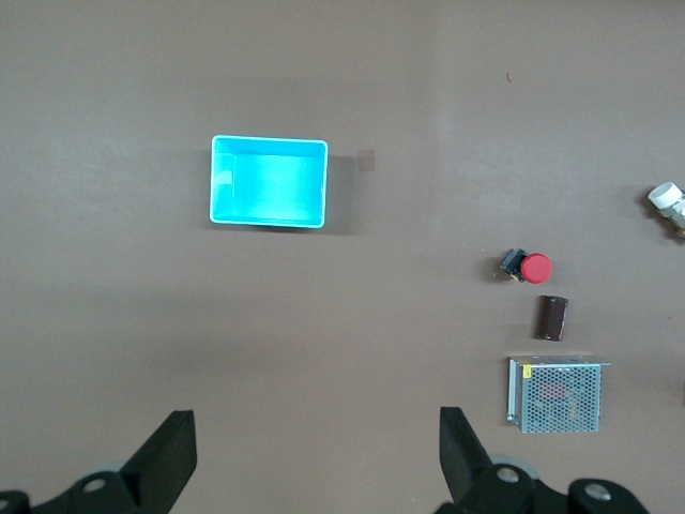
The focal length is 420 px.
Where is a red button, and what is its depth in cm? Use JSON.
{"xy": [536, 267], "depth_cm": 52.7}
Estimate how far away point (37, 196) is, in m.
0.59
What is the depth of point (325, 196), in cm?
58.9
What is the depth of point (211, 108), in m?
0.58
